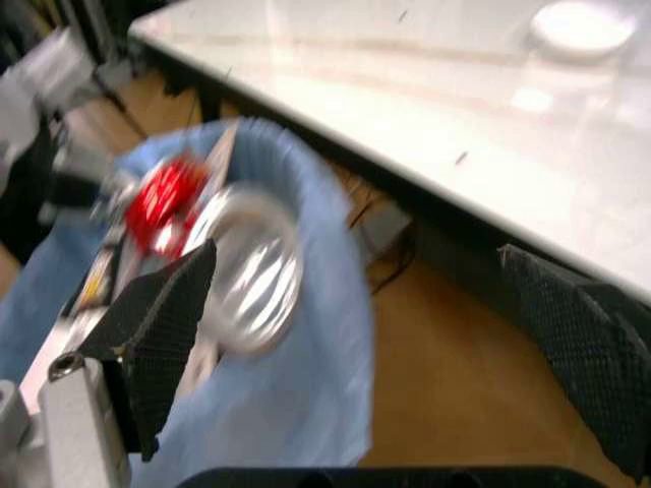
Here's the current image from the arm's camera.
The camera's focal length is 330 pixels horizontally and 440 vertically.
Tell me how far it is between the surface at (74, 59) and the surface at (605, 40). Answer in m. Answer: 0.519
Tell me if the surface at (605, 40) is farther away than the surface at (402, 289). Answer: Nope
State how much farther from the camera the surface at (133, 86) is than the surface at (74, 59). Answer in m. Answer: 2.149
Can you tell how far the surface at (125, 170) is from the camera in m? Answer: 0.279
